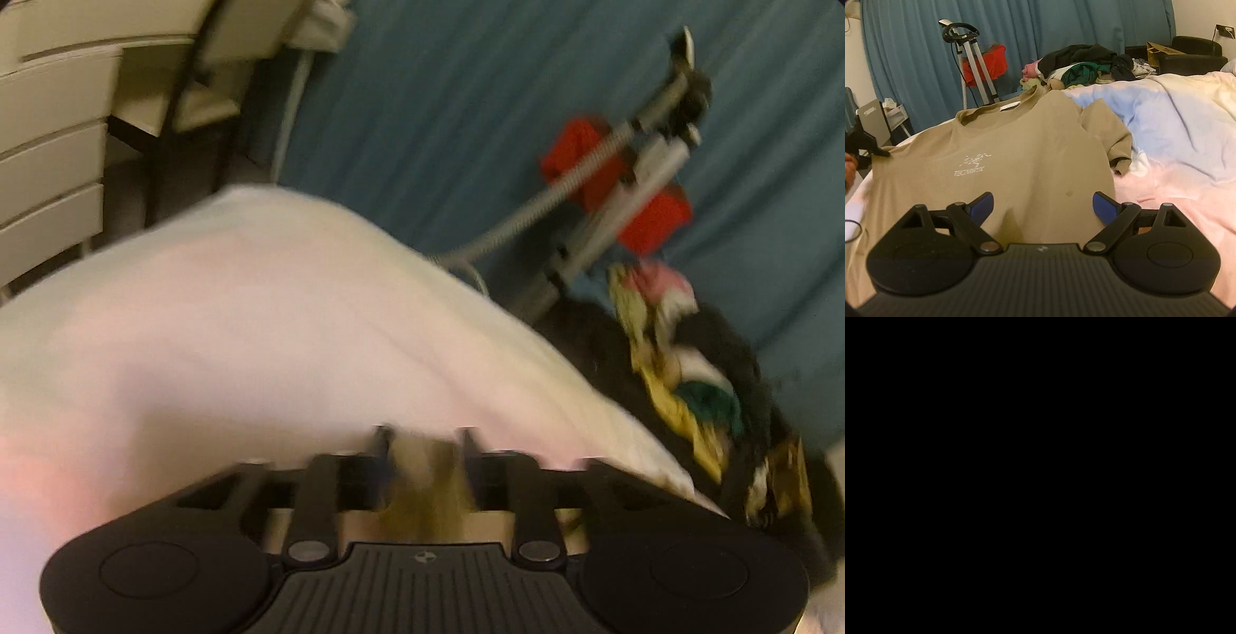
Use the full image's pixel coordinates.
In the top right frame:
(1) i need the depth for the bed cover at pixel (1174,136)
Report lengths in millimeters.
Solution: Around 227 mm.
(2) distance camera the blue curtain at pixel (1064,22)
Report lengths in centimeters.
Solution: 107.4 cm from the camera.
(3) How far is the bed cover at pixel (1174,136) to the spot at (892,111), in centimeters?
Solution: Around 194.6 cm.
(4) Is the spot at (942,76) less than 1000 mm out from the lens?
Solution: No
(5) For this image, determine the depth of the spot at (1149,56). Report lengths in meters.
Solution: 1.006 m or so.
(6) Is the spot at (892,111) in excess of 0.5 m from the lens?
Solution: Yes
